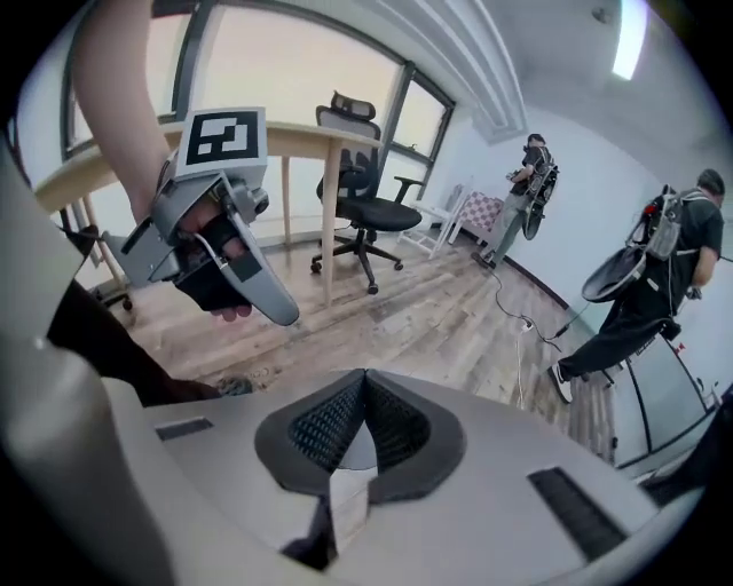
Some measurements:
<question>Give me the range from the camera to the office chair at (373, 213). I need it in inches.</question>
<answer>29.9 inches</answer>
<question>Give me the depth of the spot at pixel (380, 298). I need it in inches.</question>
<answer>40.6 inches</answer>
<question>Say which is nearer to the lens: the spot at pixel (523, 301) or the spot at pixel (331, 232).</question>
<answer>the spot at pixel (331, 232)</answer>
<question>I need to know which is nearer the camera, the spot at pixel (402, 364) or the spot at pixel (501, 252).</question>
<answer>the spot at pixel (402, 364)</answer>
